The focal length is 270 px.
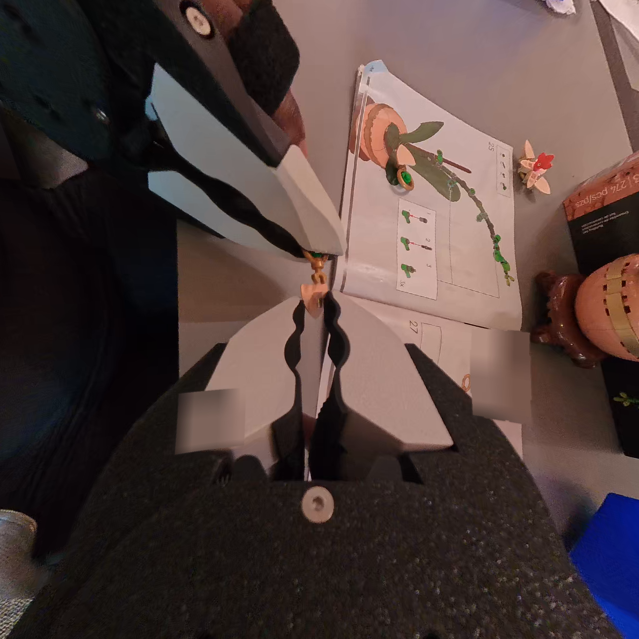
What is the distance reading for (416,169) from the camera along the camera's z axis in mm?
228

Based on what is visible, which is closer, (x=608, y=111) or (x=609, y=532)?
(x=609, y=532)

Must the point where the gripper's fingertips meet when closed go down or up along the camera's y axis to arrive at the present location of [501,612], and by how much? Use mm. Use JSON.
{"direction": "down", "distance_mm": 52}

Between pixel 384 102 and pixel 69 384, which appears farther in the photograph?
pixel 384 102

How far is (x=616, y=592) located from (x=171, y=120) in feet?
1.125

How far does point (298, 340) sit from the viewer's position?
0.328ft

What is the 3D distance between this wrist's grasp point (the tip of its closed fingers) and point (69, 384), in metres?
0.204

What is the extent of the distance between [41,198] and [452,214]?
1.193 ft

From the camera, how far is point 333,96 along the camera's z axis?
0.697ft

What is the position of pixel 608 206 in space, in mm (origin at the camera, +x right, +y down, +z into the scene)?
(279, -109, 259)

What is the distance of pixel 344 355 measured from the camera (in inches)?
3.53

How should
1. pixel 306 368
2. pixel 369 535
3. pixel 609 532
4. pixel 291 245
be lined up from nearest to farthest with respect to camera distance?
pixel 369 535, pixel 291 245, pixel 306 368, pixel 609 532

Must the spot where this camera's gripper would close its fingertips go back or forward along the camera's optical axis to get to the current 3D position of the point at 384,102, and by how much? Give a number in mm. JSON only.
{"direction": "forward", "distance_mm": 80}

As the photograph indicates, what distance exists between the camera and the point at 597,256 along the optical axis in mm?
268

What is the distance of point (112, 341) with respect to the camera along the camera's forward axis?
23.5cm

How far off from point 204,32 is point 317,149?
0.140 meters

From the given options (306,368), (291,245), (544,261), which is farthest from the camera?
(544,261)

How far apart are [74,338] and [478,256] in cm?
33.5

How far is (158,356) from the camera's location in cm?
26.4

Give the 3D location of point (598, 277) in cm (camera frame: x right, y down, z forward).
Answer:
(21.3, -3.2, 20.5)

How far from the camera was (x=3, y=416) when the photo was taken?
169 mm

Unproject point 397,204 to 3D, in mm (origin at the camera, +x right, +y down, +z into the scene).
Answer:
(63, -92, 215)

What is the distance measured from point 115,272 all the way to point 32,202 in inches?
2.84

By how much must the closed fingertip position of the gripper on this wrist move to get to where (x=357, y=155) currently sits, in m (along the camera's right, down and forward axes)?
(0.031, -0.118, 0.066)

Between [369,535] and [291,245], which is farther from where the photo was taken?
[291,245]

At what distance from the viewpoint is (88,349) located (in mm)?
214

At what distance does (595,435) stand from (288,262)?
31.9 centimetres
